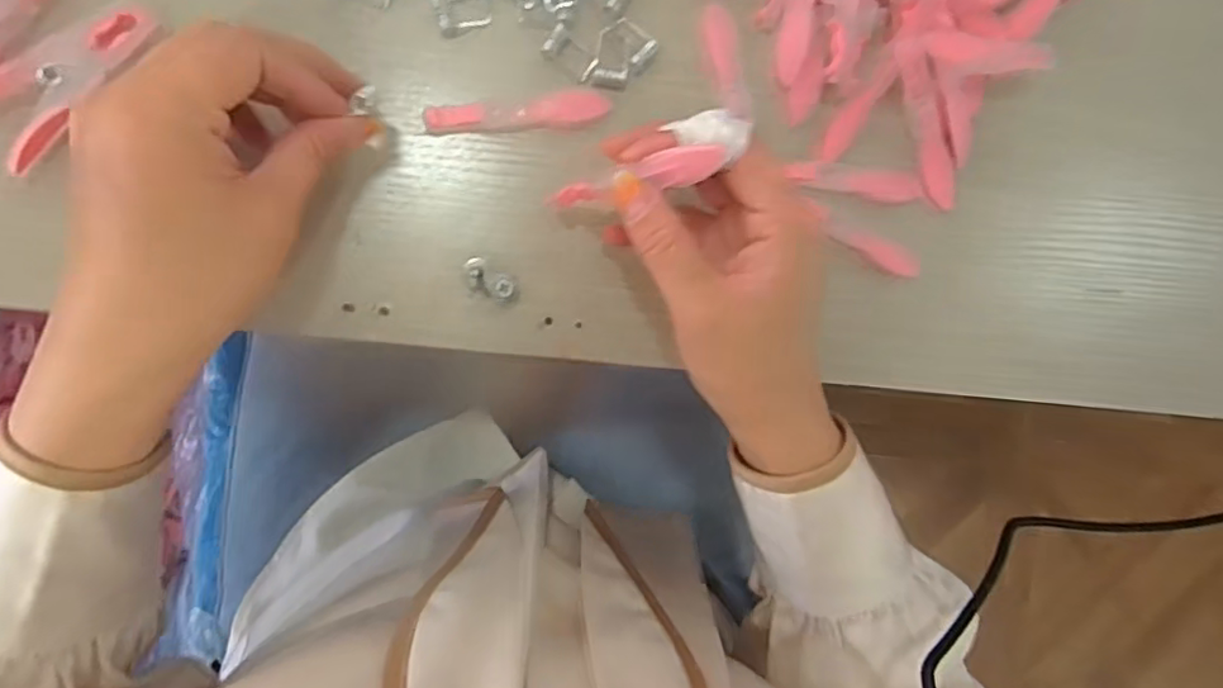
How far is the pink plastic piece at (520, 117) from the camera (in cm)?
30.8
